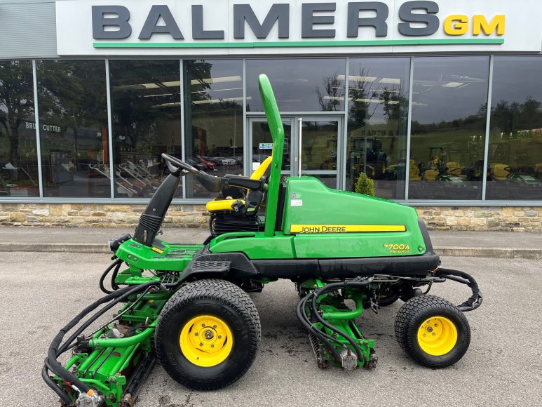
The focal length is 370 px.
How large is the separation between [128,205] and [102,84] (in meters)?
2.77

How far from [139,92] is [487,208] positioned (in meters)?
8.21

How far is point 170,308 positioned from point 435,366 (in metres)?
2.18

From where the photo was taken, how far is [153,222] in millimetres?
3678

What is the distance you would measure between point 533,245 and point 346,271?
5.70 m

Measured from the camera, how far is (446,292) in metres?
4.78

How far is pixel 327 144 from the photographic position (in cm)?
827

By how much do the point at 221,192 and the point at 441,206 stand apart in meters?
6.07

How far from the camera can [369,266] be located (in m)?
3.07

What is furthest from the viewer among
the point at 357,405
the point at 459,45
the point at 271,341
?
the point at 459,45

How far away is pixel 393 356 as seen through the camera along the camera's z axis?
3193 millimetres

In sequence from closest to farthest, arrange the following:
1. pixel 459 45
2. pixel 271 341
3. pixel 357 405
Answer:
pixel 357 405
pixel 271 341
pixel 459 45

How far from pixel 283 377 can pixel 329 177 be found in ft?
19.6

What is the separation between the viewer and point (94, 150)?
8.47m

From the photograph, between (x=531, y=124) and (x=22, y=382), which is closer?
(x=22, y=382)

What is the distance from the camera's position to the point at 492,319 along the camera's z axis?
401cm

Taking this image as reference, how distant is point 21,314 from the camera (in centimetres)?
405

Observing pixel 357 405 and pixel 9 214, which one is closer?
pixel 357 405

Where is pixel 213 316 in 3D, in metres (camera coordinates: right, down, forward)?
(-0.43, 0.84, 2.71)

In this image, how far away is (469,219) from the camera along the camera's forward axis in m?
8.12

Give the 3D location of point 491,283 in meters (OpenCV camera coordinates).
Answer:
(3.13, 1.14, 5.20)

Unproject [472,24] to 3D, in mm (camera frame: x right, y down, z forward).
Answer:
(4117, -3651, 7508)

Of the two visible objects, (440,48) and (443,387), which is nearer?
(443,387)
